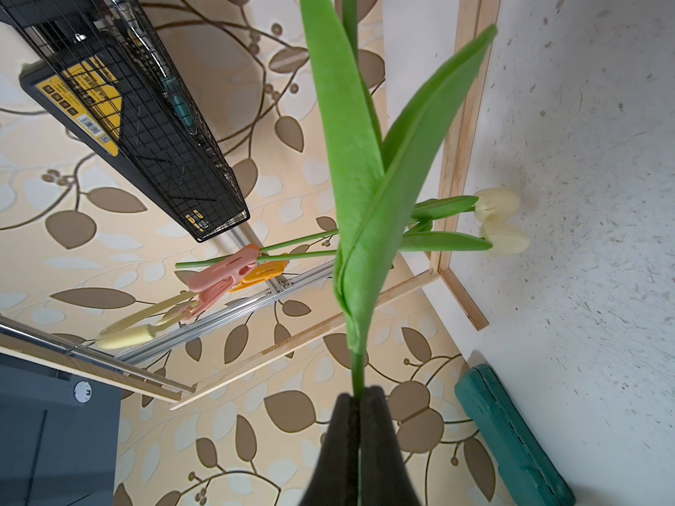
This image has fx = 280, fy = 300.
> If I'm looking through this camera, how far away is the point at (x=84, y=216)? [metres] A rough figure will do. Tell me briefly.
Roughly 0.58 metres.
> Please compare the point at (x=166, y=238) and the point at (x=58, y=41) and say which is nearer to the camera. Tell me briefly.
The point at (x=58, y=41) is in front.
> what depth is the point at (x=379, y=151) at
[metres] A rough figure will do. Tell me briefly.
It's roughly 0.08 metres from the lens.
